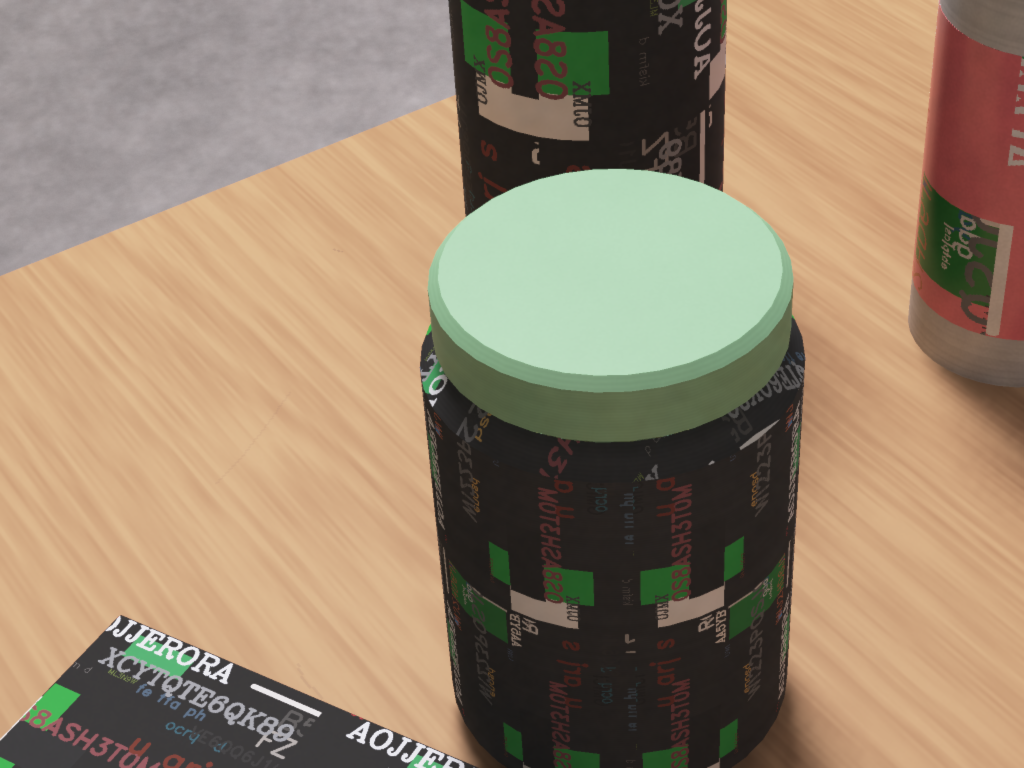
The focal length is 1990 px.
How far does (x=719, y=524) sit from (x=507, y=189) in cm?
17.0

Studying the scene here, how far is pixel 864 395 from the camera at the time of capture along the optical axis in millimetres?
497

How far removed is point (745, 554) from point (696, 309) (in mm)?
50

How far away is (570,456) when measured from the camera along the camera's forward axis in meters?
0.34

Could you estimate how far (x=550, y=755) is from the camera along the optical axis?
39.3 cm

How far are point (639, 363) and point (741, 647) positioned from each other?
74 millimetres

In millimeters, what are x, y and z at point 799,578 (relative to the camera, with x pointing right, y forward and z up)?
(65, 450, -44)

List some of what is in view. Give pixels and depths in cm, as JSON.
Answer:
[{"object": "jar", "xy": [615, 470], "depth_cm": 34.2}]

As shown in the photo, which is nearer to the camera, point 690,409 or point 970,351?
point 690,409

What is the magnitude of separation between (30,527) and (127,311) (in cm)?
8.4

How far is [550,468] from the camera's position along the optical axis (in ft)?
1.13

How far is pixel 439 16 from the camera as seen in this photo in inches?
91.27

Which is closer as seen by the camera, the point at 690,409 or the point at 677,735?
the point at 690,409

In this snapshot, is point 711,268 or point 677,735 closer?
point 711,268

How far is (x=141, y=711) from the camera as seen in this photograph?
1.366ft

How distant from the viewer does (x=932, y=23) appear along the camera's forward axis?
0.63 metres

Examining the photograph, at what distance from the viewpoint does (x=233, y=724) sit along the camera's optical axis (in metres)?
0.41

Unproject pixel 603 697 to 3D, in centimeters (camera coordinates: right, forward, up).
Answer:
(1.7, 37.7, -5.9)
